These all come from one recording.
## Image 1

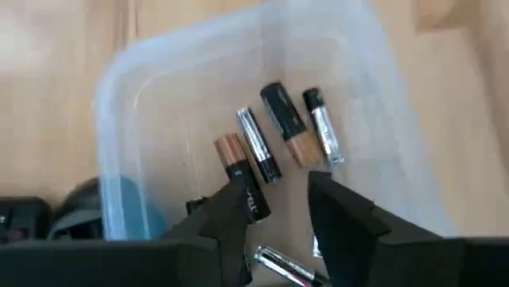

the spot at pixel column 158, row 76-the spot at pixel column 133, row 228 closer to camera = spot at pixel column 133, row 228
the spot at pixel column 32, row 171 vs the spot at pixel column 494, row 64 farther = spot at pixel column 32, row 171
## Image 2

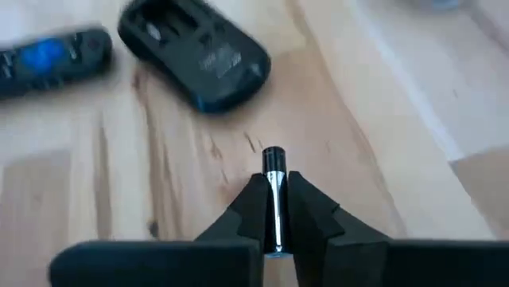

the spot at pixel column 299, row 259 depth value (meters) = 0.085
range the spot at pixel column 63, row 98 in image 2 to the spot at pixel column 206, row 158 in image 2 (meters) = 0.119
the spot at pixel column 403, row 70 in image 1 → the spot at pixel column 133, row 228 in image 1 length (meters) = 0.175
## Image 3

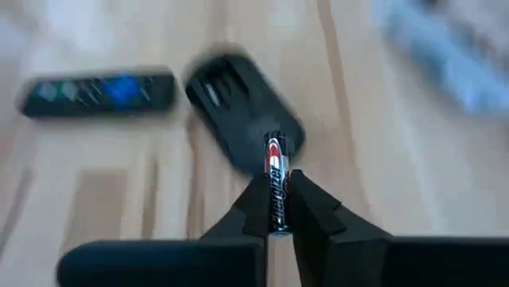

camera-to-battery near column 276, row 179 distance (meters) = 0.098
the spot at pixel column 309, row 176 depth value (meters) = 0.200
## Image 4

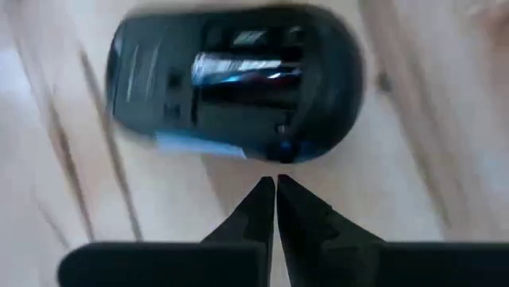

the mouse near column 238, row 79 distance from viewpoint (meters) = 0.091
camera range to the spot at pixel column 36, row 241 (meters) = 0.158
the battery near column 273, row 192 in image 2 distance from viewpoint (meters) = 0.095
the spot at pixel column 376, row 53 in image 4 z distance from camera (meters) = 0.112
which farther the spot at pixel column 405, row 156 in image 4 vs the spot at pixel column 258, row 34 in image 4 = spot at pixel column 405, row 156 in image 4
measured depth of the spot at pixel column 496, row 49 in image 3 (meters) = 0.236
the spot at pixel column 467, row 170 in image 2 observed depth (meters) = 0.143
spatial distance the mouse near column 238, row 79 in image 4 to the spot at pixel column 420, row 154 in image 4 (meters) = 0.085
